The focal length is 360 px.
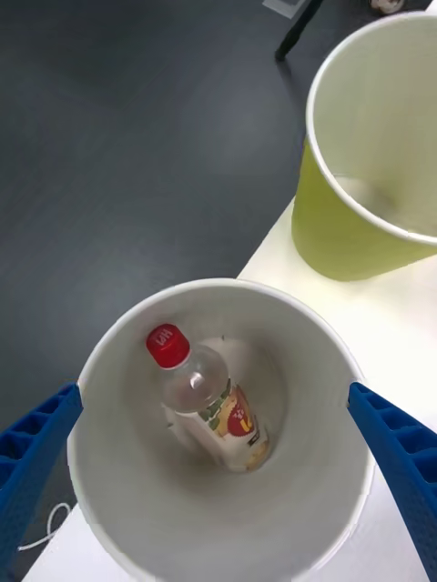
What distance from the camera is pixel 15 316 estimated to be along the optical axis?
48.89 inches

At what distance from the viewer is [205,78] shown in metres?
1.417

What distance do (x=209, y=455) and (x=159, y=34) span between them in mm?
1660

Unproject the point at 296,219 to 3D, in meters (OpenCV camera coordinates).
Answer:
(0.097, -0.090, 0.439)

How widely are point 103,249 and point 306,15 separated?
1092 mm

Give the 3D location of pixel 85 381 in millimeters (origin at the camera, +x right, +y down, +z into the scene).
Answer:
(-93, 63, 251)

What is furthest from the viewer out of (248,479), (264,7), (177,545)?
(264,7)

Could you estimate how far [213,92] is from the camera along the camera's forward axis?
140.2 centimetres

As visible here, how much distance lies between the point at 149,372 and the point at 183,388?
64mm

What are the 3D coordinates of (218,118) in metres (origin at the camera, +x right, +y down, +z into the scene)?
(0.002, -0.673, 1.377)

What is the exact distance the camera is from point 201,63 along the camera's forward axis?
1.433 metres

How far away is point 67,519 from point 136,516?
9.42 inches

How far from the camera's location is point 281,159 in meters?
1.337

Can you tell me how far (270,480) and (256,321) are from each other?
0.162 metres

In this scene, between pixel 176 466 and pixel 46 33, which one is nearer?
pixel 176 466

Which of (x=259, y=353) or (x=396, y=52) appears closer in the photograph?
(x=396, y=52)

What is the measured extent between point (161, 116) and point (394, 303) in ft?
4.039

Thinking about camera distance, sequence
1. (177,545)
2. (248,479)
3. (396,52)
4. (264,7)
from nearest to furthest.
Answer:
1. (177,545)
2. (396,52)
3. (248,479)
4. (264,7)

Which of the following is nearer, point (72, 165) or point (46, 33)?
point (72, 165)

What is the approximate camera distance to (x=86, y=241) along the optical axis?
129.1 cm

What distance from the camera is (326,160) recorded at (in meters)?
0.451

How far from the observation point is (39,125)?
1398 mm

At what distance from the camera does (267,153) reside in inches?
52.89
